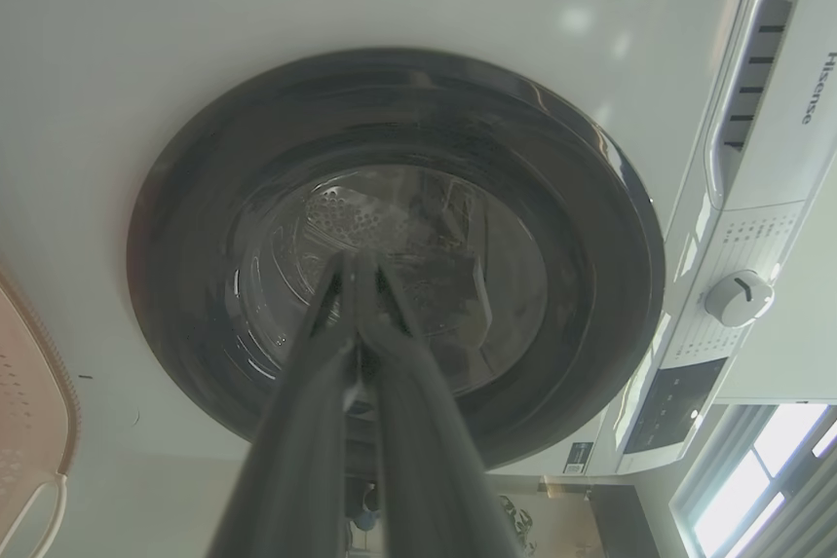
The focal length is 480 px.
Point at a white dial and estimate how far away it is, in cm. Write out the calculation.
Position in the image: (740, 296)
Edges: (718, 320), (761, 277)
Apparent size = √((761 − 718)² + (320 − 277)²) = 61 px
Real size ≈ 5.5 cm
Depth = focal length × real size ÷ apparent size = 480 × 5.5 ÷ 61 = 43.3 cm
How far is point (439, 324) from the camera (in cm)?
50.7
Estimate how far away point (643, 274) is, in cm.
37.2
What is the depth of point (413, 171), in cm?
40.9
